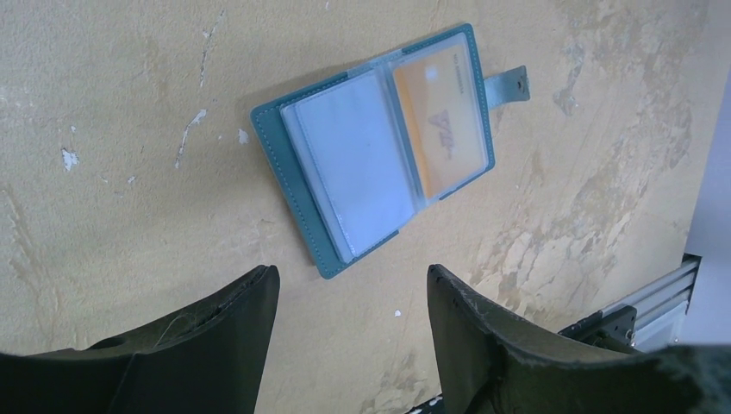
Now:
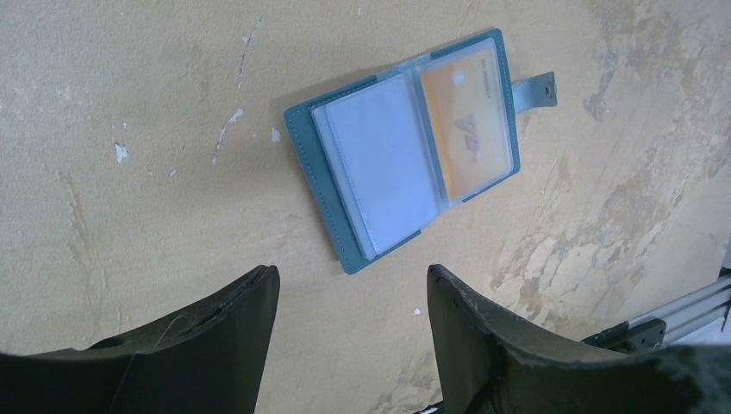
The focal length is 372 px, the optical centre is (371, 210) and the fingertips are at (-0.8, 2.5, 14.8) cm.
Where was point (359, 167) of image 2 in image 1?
[332, 168]
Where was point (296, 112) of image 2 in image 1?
[264, 112]
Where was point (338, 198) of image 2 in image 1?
[311, 200]
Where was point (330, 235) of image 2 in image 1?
[305, 240]
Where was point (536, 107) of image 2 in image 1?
[509, 102]
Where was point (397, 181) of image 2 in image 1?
[373, 181]
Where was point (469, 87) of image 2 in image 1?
[442, 83]
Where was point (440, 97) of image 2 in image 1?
[414, 93]
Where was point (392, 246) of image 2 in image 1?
[370, 247]
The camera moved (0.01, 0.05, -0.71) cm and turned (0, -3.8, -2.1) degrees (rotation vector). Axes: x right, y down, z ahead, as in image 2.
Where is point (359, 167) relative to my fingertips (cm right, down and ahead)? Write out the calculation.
In image 1: (332, 168)
Lens distortion: small
With the camera's turn undone = (332, 168) rotated by (0, 3.8, 2.1) degrees = (358, 167)
Shift in x = 358 - 359 = -1 px, too small to triangulate
Depth ~ 20.7 cm
Right of the camera = (x - centre x) * depth / focal length = (359 - 371) * 20.7 / 372 = -0.7 cm
Down from the camera = (y - centre y) * depth / focal length = (167 - 210) * 20.7 / 372 = -2.4 cm
Offset = (right, down, depth) - fingertips = (-0.7, -2.4, 20.7) - (-0.8, 2.5, 14.8) = (0.1, -4.9, 5.9) cm
Between the fingers? no
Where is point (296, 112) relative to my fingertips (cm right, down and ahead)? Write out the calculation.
In image 1: (264, 112)
Lens distortion: small
With the camera's turn undone = (264, 112) rotated by (0, 3.8, 2.1) degrees = (294, 110)
Shift in x = 294 - 296 = -2 px, too small to triangulate
Depth ~ 18.7 cm
Right of the camera = (x - centre x) * depth / focal length = (296 - 371) * 18.7 / 372 = -3.8 cm
Down from the camera = (y - centre y) * depth / focal length = (112 - 210) * 18.7 / 372 = -4.9 cm
Offset = (right, down, depth) - fingertips = (-3.8, -4.9, 18.7) - (-0.8, 2.5, 14.8) = (-3.0, -7.4, 3.9) cm
Between the fingers? no
